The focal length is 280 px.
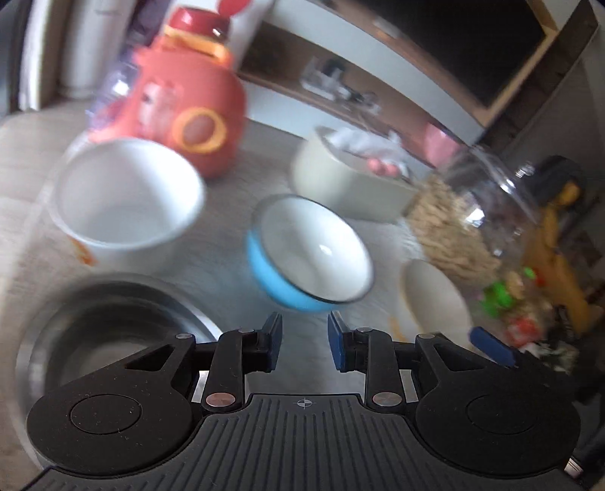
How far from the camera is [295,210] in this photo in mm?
335

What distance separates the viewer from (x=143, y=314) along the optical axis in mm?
200

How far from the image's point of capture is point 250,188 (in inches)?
16.54

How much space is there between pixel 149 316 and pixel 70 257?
4.70 inches

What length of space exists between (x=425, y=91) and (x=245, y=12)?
3.789ft

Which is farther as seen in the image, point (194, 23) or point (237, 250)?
point (194, 23)

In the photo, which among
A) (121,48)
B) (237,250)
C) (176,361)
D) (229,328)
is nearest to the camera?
(176,361)

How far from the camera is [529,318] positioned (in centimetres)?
52.6

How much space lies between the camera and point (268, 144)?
1.41m

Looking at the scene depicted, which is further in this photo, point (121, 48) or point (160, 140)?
point (121, 48)

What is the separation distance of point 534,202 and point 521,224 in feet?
0.20

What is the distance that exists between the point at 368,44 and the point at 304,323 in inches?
59.37

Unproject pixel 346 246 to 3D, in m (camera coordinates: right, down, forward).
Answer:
(0.053, -0.005, 0.345)

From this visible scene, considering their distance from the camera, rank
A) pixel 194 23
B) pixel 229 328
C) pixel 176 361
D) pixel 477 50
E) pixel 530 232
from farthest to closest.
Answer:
pixel 477 50, pixel 194 23, pixel 530 232, pixel 229 328, pixel 176 361

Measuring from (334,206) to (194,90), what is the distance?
0.28 m

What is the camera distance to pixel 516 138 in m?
1.83

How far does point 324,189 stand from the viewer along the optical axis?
431mm

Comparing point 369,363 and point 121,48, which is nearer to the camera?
point 369,363

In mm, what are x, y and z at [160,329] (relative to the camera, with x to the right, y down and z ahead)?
(-119, 66, 208)

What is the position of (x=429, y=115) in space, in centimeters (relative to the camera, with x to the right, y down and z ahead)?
(95.8, -102.7, 183.8)

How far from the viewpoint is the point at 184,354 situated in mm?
79

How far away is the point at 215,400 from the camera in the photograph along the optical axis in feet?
0.20

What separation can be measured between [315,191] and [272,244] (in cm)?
14.1
